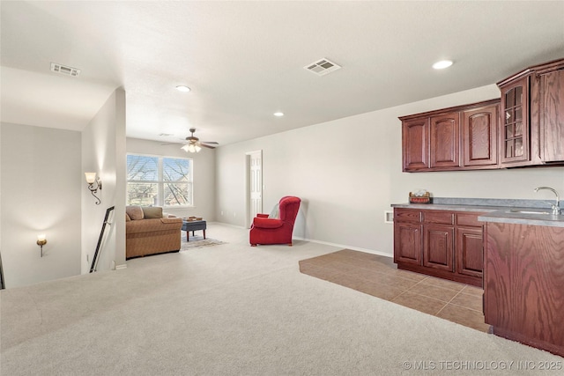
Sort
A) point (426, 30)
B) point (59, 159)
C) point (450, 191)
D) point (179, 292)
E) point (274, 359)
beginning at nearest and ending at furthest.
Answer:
point (274, 359) < point (426, 30) < point (179, 292) < point (450, 191) < point (59, 159)

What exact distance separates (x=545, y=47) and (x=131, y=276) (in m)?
5.37

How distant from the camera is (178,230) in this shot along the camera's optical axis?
4.90m

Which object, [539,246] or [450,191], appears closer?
[539,246]

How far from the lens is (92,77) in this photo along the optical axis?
3396 millimetres

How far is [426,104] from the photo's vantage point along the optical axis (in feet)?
13.8

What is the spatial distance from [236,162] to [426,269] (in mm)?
6004

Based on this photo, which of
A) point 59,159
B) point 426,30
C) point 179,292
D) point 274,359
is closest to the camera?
point 274,359

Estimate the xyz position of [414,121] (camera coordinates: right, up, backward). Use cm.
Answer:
(201, 102, -404)

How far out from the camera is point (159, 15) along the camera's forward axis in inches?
83.4

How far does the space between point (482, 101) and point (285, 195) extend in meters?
4.32

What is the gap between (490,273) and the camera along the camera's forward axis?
2.22m

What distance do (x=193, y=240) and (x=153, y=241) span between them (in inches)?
57.1

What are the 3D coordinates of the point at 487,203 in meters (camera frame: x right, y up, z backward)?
(2.81, -0.22, -3.63)

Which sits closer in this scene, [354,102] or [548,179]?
[548,179]

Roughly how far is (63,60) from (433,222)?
4.84m

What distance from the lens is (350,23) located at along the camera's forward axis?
226 centimetres

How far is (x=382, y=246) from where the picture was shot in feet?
15.5

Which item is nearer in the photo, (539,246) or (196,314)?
(539,246)

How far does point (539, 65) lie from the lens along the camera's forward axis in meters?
2.62

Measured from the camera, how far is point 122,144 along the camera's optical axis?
399 cm

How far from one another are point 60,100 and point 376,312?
5.59 m

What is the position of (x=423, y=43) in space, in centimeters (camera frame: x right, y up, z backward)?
(137, 140, -257)
